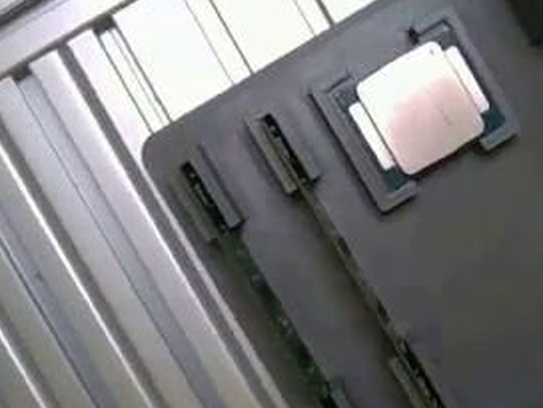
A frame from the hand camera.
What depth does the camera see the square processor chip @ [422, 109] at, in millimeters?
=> 307 mm.
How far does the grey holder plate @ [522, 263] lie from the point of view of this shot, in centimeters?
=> 32.0 cm.
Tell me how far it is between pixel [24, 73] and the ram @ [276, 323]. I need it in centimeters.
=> 14.9 cm.
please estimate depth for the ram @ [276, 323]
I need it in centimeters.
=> 31.9 cm.
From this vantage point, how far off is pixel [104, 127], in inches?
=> 13.1 in.
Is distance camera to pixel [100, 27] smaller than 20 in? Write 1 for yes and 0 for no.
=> 1
